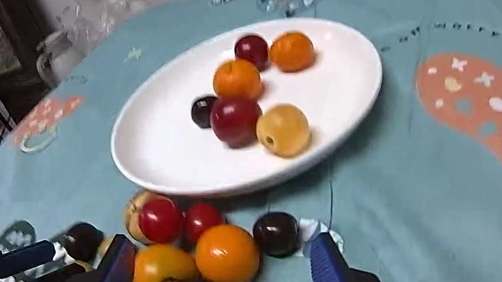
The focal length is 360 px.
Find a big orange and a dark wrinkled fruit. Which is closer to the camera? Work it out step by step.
Big orange: at (237, 79), depth ≈ 31.8 cm
Dark wrinkled fruit: at (276, 233), depth ≈ 20.0 cm
Depths: 20.0 < 31.8
Closer to the camera: dark wrinkled fruit
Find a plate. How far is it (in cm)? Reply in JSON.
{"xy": [160, 149], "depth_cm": 33.2}
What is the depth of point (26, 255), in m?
0.237
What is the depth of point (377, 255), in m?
0.182
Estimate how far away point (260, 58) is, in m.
0.358
